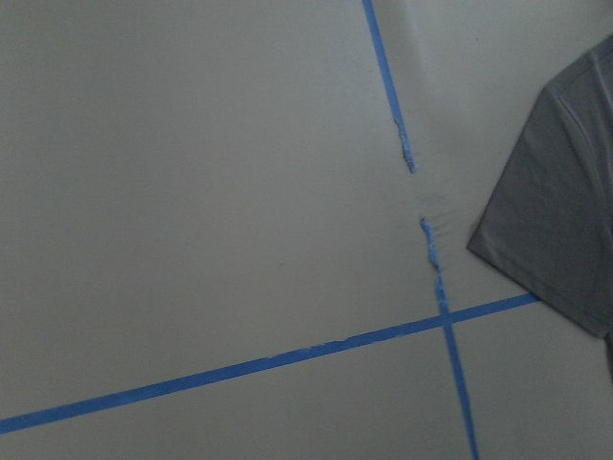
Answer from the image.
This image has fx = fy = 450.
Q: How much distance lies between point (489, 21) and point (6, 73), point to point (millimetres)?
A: 497
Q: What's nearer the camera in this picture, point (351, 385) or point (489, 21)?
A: point (351, 385)
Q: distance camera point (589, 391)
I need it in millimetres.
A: 437
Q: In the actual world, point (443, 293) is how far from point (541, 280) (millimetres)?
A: 111
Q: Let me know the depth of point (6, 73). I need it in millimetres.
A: 381
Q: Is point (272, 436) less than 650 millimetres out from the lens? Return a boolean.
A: True
